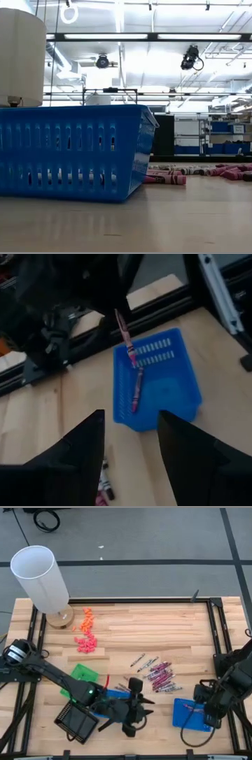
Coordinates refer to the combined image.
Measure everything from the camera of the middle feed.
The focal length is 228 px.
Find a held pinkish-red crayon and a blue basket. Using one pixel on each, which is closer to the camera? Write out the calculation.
Held pinkish-red crayon: at (124, 331), depth: about 31.7 cm
Blue basket: at (157, 380), depth: about 38.3 cm
Comparison: 31.7 < 38.3
Closer to the camera: held pinkish-red crayon
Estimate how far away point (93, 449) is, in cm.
7.1
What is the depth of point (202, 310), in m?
0.453
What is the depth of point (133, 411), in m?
0.356
